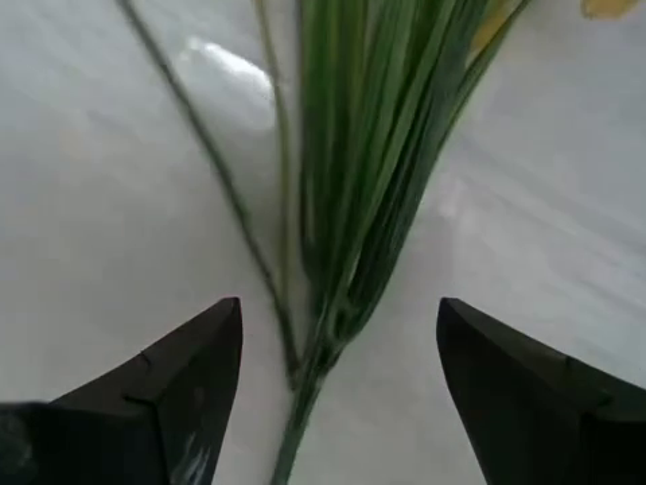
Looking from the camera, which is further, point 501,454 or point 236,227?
point 236,227

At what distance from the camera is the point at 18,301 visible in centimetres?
12.2

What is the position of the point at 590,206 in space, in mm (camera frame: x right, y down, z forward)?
(81, -11, 135)

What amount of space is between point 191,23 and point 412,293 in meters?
0.10

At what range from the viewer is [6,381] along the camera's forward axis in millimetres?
125

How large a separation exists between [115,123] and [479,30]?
0.341 ft

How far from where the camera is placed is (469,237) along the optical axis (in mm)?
132

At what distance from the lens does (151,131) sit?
0.391 feet

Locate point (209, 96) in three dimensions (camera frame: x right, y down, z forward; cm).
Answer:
(-3.2, -4.0, 11.9)

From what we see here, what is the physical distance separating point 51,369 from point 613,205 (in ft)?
0.58

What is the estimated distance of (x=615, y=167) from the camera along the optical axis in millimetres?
134

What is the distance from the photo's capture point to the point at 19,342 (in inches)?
4.89

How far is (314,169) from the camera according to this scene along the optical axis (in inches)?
4.81

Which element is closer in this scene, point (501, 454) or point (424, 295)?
point (501, 454)

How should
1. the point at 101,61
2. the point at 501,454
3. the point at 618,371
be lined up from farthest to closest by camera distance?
the point at 618,371
the point at 101,61
the point at 501,454

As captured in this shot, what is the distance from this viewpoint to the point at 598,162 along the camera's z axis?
0.13m

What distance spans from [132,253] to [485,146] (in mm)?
107

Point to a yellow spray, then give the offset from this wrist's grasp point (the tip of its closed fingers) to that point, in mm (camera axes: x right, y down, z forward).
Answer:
[370, 202], offset (8, -30, 10)
